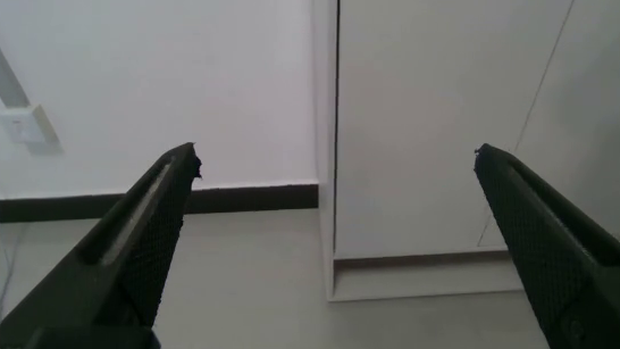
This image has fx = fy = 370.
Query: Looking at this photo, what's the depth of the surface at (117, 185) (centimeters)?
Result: 73.7 cm.
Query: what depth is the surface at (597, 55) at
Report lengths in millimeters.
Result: 381 mm.
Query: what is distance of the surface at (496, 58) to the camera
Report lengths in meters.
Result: 0.379 m.
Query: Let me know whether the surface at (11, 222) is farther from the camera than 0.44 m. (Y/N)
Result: Y.
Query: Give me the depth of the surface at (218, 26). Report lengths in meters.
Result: 0.575 m.
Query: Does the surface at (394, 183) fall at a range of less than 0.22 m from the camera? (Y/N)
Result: N.
